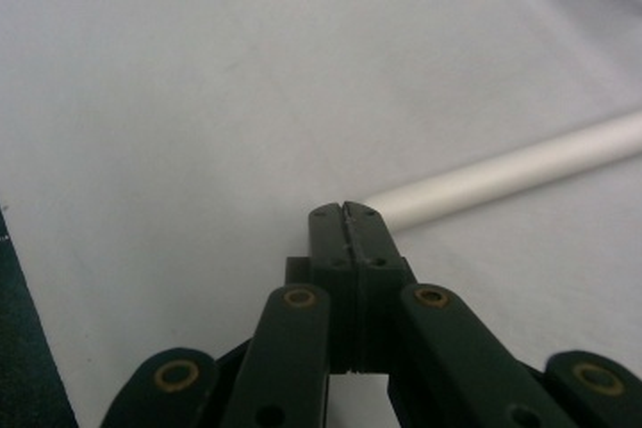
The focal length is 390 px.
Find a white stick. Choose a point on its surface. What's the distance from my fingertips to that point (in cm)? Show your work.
Where the fingertips would meet: at (336, 236), depth ≈ 11.2 cm
White stick: at (425, 200), depth ≈ 12.8 cm
Forward = object depth - fingertip depth = 12.8 - 11.2 = 1.6 cm
Right of the fingertips ≈ 3.1 cm
Down from the fingertips ≈ -1.1 cm
Straight-line distance = √(forward² + right² + down²) = √(1.6² + 3.1² + (-1.1)²) = 3.7 cm
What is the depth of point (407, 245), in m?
0.125
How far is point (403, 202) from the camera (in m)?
0.128
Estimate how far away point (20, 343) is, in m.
0.129
